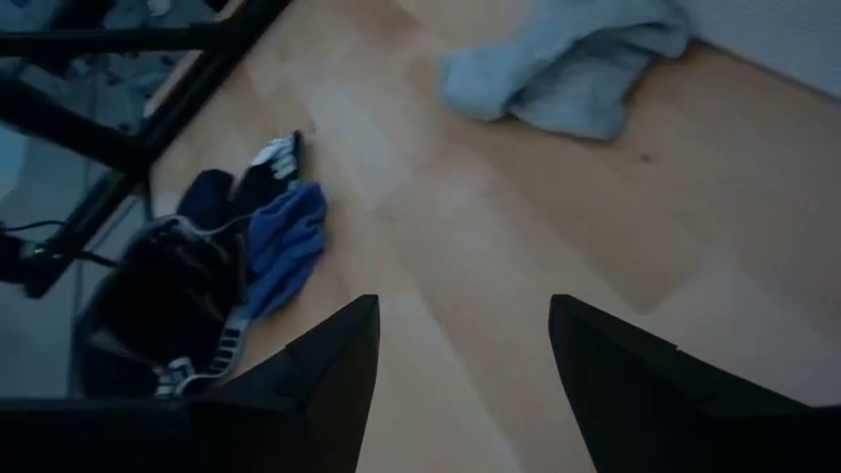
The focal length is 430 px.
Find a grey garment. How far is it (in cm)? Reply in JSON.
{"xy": [553, 76], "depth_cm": 24.8}
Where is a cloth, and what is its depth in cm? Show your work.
Location: (287, 237)
Opposite edges: (284, 302), (288, 192)
Size in the image = sqrt((288 - 284)^2 + (302 - 192)^2) = 110 px
Physical size ≈ 8.4 cm
Depth = focal length * physical size / size in the image = 430 * 8.4 / 110 = 32.8 cm
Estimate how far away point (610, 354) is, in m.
0.077
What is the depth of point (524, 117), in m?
0.266
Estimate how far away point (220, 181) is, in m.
0.439
